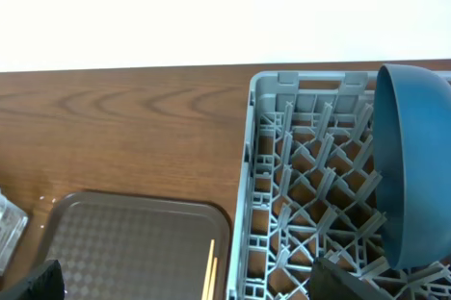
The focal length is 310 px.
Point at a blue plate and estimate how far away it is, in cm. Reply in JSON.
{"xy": [419, 128], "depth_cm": 22.7}
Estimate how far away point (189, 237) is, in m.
0.47
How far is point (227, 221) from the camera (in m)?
0.47
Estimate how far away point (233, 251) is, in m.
0.35
